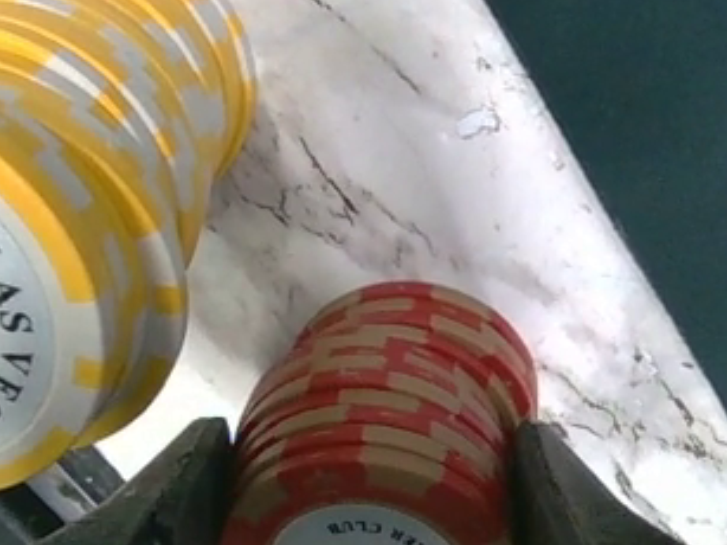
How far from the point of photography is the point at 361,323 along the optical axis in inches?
5.76

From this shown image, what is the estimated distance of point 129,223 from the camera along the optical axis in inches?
3.69

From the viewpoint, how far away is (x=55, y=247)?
81mm

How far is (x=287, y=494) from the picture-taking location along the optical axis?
12.4 cm

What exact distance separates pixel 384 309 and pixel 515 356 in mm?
21

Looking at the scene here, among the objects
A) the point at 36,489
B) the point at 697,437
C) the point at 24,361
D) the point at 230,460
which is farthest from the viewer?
the point at 36,489

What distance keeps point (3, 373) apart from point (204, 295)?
0.240 feet

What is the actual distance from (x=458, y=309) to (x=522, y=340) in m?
0.013

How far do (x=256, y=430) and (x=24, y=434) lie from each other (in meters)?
0.048

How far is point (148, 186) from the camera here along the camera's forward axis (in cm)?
9.7

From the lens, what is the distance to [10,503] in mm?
191

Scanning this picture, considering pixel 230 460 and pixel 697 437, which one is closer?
pixel 230 460

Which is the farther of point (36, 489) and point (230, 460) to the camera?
point (36, 489)

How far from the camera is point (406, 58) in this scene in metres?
0.138

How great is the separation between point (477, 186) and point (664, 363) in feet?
0.133

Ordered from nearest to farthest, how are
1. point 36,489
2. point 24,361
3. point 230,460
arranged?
point 24,361 < point 230,460 < point 36,489

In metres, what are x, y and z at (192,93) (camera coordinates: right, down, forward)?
(-0.019, -0.020, 0.119)

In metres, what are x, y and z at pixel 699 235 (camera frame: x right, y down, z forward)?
(0.047, -0.005, 0.142)

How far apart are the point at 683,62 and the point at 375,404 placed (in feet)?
0.194

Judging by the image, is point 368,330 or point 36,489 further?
point 36,489

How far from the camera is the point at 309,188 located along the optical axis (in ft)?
0.489

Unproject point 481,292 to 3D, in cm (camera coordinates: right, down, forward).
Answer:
(1.8, 0.3, 15.3)

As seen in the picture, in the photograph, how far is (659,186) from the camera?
0.140m
